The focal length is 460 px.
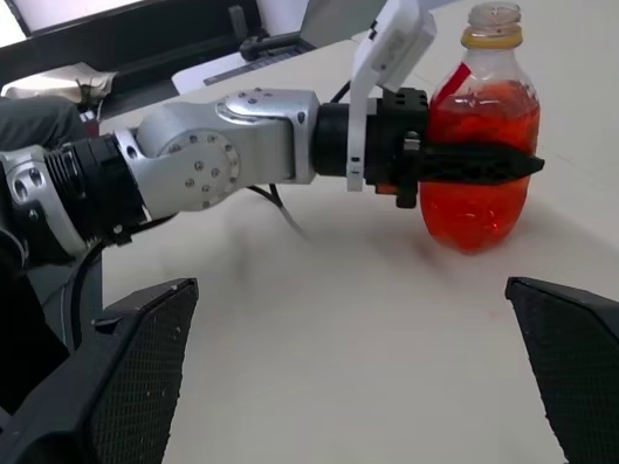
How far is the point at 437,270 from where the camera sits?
32.3 centimetres

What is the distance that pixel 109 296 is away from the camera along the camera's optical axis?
36.3cm

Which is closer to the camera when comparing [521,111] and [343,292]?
[521,111]

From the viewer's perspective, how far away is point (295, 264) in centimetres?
35.5

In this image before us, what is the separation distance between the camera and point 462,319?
28.8 centimetres

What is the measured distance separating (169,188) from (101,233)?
50 millimetres

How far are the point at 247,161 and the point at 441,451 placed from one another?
195 mm

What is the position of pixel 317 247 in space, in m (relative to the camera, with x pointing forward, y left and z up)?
(0.365, -0.006, -0.013)

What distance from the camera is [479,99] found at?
260 millimetres

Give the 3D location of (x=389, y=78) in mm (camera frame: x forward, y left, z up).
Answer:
(258, -44, 84)

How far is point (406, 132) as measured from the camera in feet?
0.91

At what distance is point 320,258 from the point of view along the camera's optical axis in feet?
1.16

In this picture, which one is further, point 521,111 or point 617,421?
point 521,111

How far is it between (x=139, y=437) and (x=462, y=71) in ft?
0.85

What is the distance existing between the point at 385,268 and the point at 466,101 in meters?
0.13

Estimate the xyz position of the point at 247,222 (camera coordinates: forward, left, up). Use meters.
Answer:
(0.405, 0.055, 0.007)

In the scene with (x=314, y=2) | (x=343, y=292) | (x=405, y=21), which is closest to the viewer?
(x=405, y=21)

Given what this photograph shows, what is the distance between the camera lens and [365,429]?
0.797 ft

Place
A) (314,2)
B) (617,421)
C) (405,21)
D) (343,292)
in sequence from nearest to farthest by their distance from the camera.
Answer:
(617,421), (405,21), (343,292), (314,2)

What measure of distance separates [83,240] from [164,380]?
21.8 centimetres

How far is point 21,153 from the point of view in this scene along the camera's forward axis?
262 mm

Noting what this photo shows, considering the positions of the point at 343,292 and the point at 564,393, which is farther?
the point at 343,292
